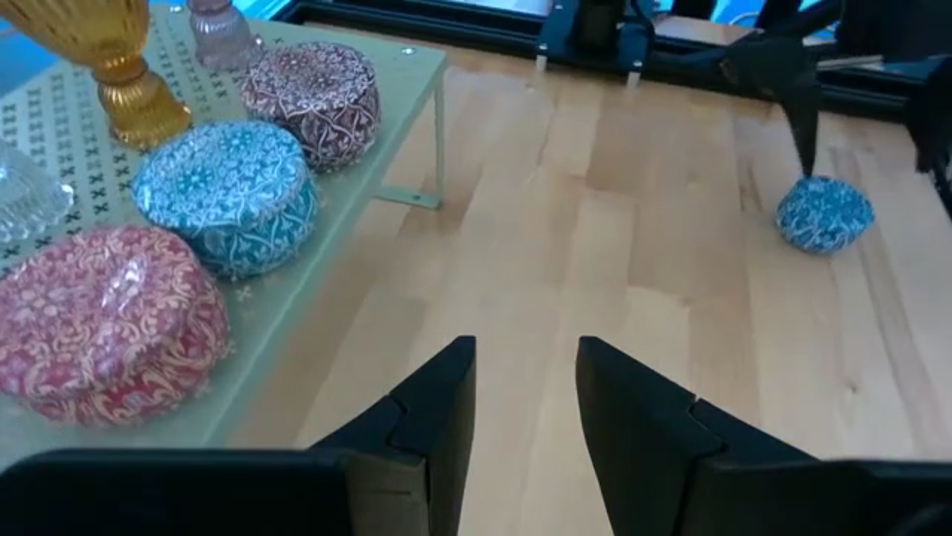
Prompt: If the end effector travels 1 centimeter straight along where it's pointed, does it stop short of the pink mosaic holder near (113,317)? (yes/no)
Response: yes

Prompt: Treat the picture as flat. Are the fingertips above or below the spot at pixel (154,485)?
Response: The fingertips appear above the spot at pixel (154,485) in the picture.

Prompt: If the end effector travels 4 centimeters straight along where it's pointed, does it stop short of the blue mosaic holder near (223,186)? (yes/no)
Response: yes

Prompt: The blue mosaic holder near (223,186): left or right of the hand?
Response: Left!

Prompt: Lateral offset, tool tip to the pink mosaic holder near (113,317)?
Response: About 12.0 centimeters to the left.

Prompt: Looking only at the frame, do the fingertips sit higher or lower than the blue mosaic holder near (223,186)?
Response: The fingertips are lower in the frame.

